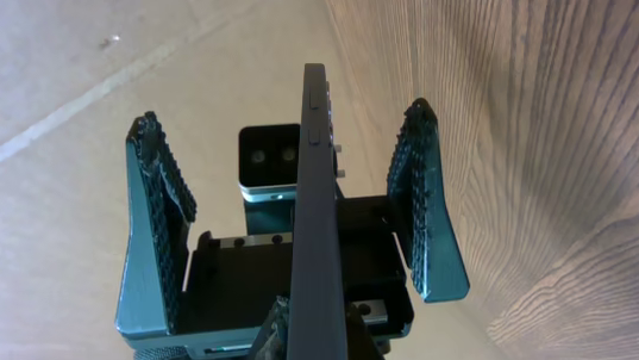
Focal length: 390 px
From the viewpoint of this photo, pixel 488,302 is 675 millimetres away.
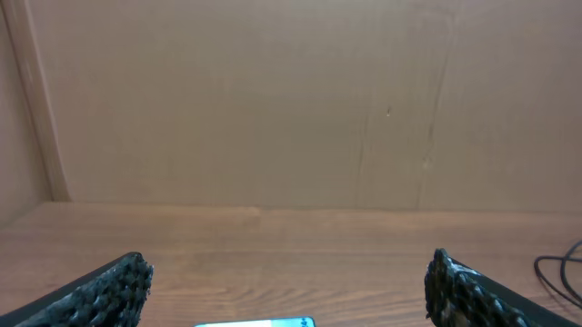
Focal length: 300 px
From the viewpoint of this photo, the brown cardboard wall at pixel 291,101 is 607 millimetres away.
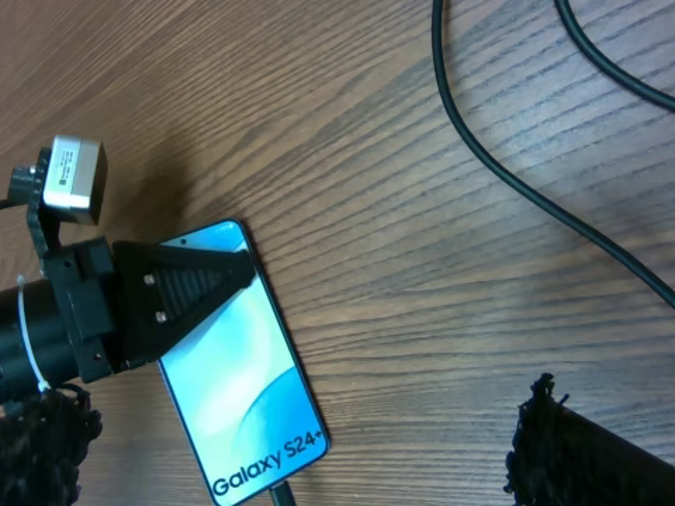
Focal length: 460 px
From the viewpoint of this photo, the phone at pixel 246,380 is 274 millimetres away.
